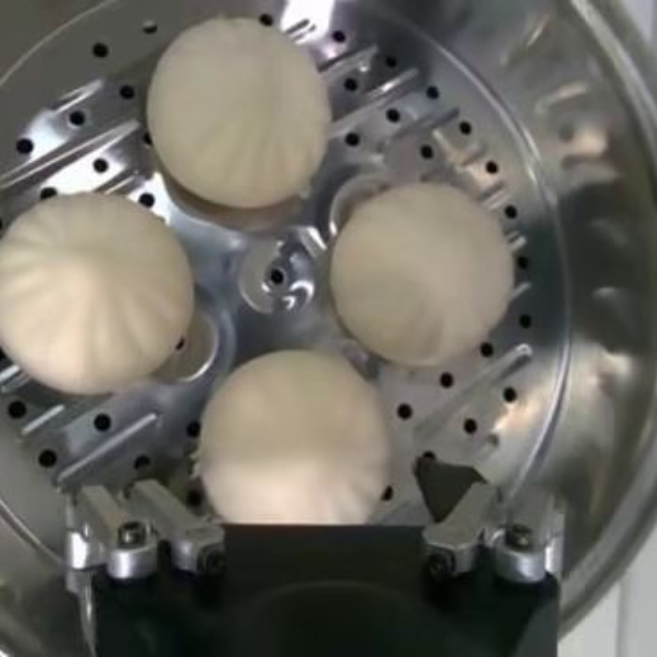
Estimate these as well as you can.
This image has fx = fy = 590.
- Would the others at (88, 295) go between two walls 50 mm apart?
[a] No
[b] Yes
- [a]
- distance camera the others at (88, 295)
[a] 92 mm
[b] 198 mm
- [b]
